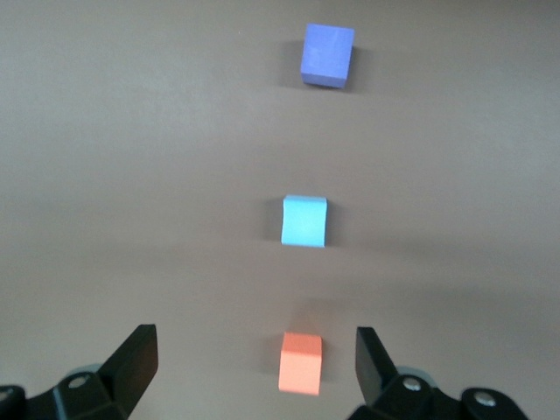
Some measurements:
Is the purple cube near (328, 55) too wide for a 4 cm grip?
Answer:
Yes
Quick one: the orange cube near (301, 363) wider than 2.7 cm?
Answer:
Yes
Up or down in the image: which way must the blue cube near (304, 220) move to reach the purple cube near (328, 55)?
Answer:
Up
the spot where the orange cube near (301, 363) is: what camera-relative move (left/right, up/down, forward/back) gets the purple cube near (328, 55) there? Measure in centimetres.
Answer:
Left by 3.0 cm, down by 42.6 cm, forward by 7.3 cm
